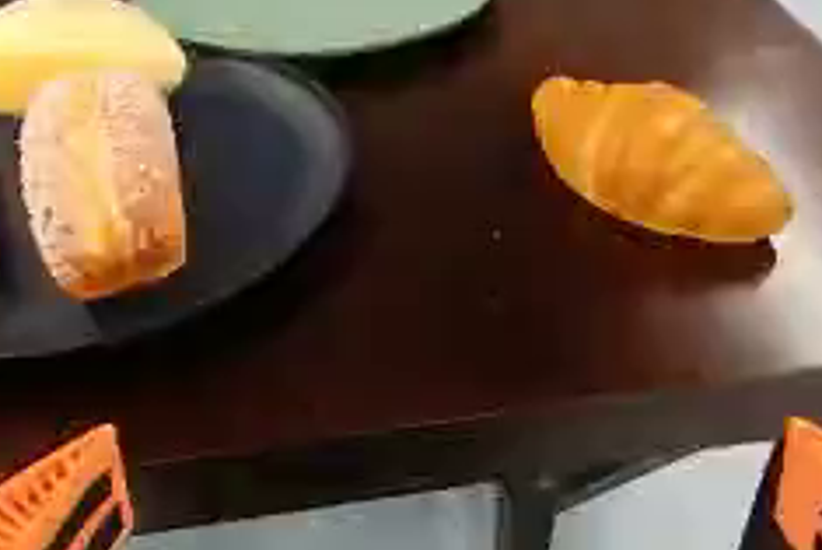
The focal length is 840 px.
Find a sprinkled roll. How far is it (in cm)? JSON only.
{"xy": [103, 183], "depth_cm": 32.0}
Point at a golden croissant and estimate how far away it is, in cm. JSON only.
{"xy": [669, 162], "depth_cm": 36.5}
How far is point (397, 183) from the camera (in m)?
0.410
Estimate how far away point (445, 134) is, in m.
0.442
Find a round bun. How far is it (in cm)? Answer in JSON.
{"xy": [64, 43], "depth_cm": 40.1}
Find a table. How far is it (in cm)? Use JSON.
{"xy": [456, 338], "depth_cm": 33.3}
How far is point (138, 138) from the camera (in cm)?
33.6
